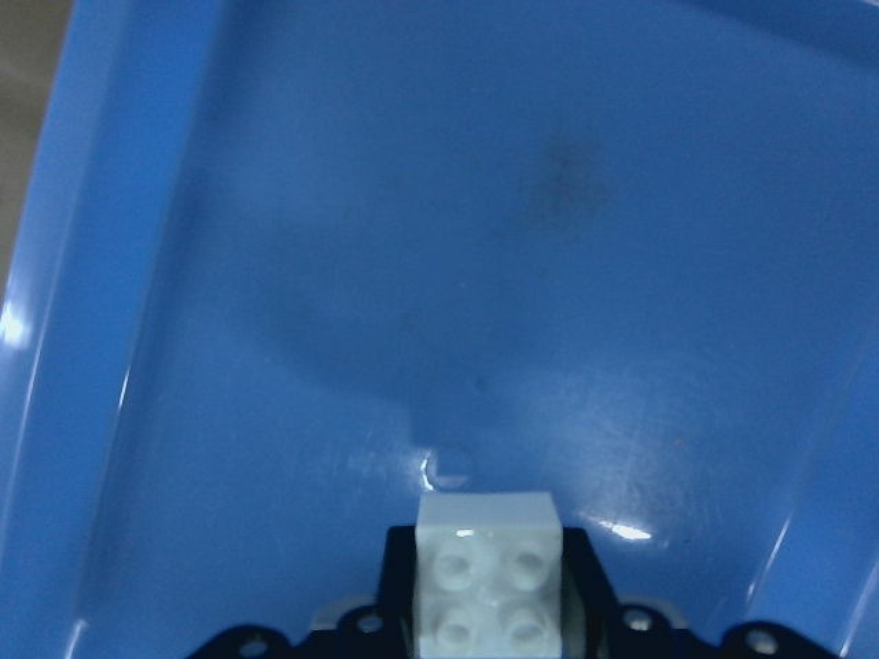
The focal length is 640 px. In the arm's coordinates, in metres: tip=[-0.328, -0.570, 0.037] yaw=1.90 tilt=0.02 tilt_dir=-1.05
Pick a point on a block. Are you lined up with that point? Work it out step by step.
Block: pixel (486, 603)
Spot straight below the gripper: (485, 493)
Offset right in the image ≈ -0.002 m
Offset up in the image ≈ 0.005 m, ignoring height (the point only appears below the landing spot because of the viewpoint)
Image right, in the arm's axes = (cos(yaw), sin(yaw)) = (cos(1.90), sin(1.90)) = (-0.323, 0.946)
Image up, in the arm's axes = (-sin(yaw), cos(yaw)) = (-0.946, -0.323)
Move = offset right × image right + offset up × image up = -0.002 × (-0.323, 0.946) + 0.005 × (-0.946, -0.323) = (-0.004, -0.004) m
Target = tip + move = (-0.328, -0.570) + (-0.004, -0.004) = (-0.332, -0.574) m
Length of the move = √((-0.004)² + (-0.004)²) = 0.006 m
Lined up (within 0.02 m)? 0.006 < 0.02, so yes
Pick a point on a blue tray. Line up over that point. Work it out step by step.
Blue tray: pixel (355, 257)
Spot straight below the gripper: (485, 493)
Offset right in the image ≈ -0.039 m
Offset up in the image ≈ 0.077 m
Image right, in the arm's axes = (cos(yaw), sin(yaw)) = (cos(1.90), sin(1.90)) = (-0.323, 0.946)
Image up, in the arm's axes = (-sin(yaw), cos(yaw)) = (-0.946, -0.323)
Move = offset right × image right + offset up × image up = -0.039 × (-0.323, 0.946) + 0.077 × (-0.946, -0.323) = (-0.060, -0.062) m
Target = tip + move = (-0.328, -0.570) + (-0.060, -0.062) = (-0.388, -0.632) m
Length of the move = √((-0.060)² + (-0.062)²) = 0.086 m
Lined up already (within 0.02 m)? 0.086 ≥ 0.02, so no
